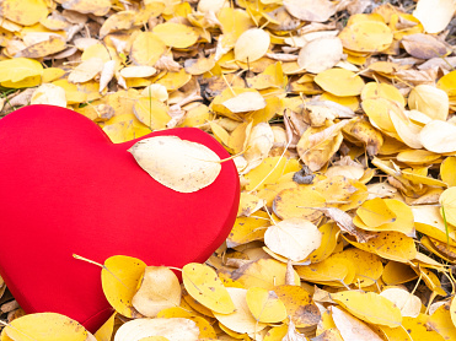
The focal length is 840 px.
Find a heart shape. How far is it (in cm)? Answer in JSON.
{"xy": [84, 209], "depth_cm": 59.8}
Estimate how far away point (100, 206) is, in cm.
60.1
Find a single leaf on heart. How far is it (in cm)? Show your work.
Position in the image: (177, 162)
Edge pixels: (129, 149), (218, 174)
Apparent size = sqrt((218 - 129)^2 + (174 - 149)^2) = 92 px
Actual size: about 6.8 cm
Depth = focal length * actual size / apparent size = 840 * 6.8 / 92 = 62.1 cm
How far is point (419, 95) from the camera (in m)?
0.792
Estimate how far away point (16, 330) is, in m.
0.583
